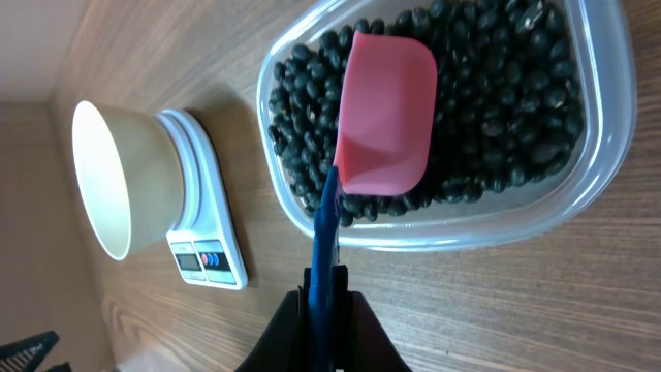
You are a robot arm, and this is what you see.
I need the width of the pink scoop located at 388,89.
[A] 0.9in
[B] 1.5in
[C] 0.6in
[D] 0.4in
Answer: [B]
Actual length of the pink scoop located at 388,89, please.
[A] 4.5in
[B] 2.6in
Answer: [B]
Which of these two is further from the camera: the scale located at 200,237, the pink scoop located at 388,89?
[A] the pink scoop
[B] the scale
Answer: [B]
